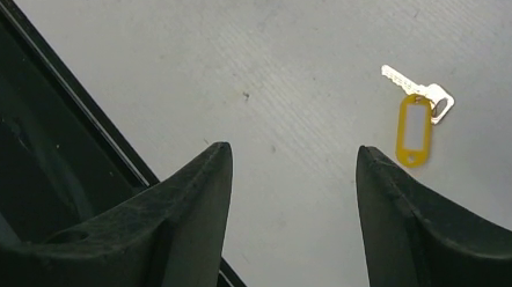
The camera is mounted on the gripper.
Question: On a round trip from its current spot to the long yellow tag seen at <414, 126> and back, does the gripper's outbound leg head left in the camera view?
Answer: no

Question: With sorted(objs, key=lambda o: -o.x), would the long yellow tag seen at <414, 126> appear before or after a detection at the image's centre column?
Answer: before

